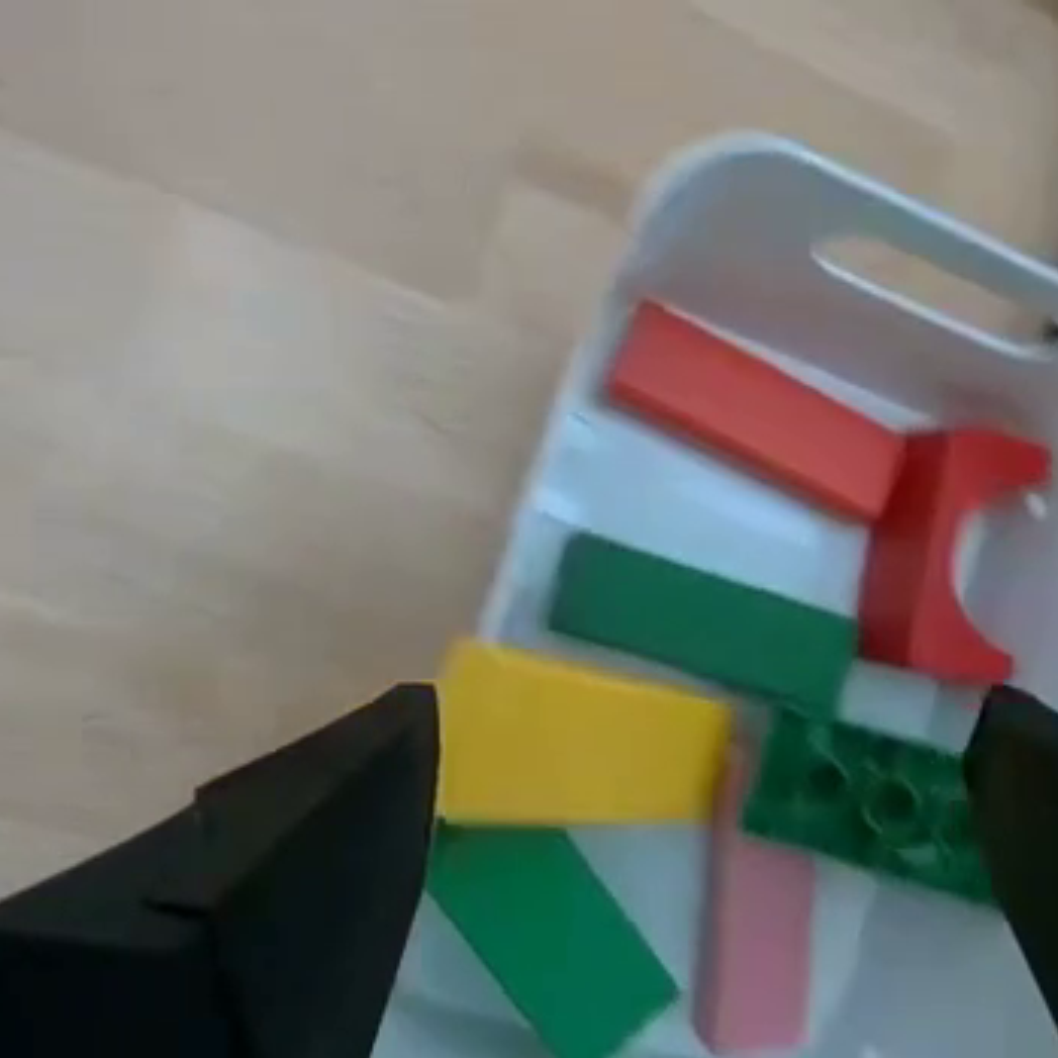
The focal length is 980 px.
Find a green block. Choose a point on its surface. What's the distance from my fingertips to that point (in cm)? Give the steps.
Where the fingertips would meet: at (716, 715), depth ≈ 10.9 cm
Green block: at (532, 907), depth ≈ 20.7 cm
Ahead = object depth - fingertip depth = 20.7 - 10.9 = 9.8 cm
Right of the fingertips ≈ -2.9 cm
Down from the fingertips ≈ 5.8 cm
Straight-line distance = sqrt(ahead^2 + right^2 + down^2) = sqrt(9.8^2 + (-2.9)^2 + 5.8^2) = 11.8 cm
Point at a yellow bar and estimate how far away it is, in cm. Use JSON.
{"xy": [577, 747], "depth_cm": 19.6}
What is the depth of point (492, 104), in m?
0.238
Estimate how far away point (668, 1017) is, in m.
0.245
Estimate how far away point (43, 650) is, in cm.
21.3
